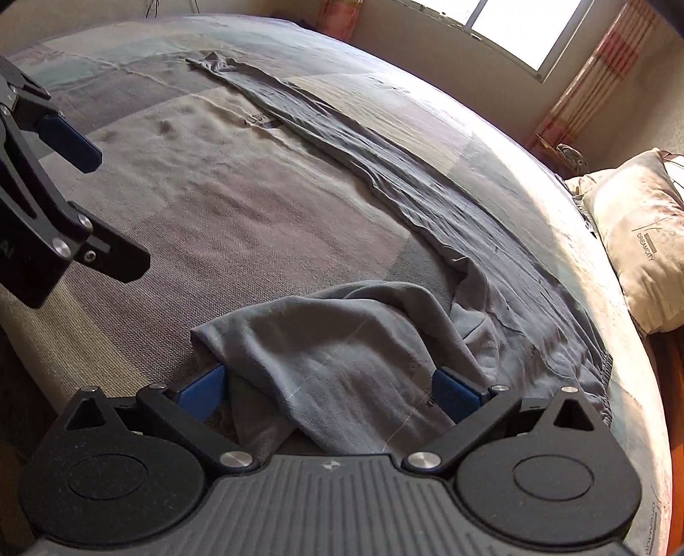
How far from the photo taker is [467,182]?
0.462 metres

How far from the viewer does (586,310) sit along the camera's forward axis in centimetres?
39.7

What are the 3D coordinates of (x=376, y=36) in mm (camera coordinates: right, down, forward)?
(348, -1997, 1858)

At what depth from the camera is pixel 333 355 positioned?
5.82 inches

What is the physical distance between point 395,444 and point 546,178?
3.951ft

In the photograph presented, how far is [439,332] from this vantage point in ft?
0.588

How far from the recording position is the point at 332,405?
0.443 ft

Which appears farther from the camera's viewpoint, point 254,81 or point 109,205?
point 254,81

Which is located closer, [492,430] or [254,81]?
[492,430]

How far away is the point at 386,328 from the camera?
0.159 metres

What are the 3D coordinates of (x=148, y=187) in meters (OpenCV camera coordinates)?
(-0.153, -0.089, 0.223)

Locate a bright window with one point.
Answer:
[517,25]

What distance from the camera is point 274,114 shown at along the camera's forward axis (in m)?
0.367

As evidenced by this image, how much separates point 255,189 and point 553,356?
34.3 centimetres

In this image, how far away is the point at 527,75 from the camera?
1571mm

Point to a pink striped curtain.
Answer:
[599,64]

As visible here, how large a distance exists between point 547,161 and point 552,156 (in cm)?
20.2

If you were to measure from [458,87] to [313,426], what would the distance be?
253.7 centimetres

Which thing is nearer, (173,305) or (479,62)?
(173,305)
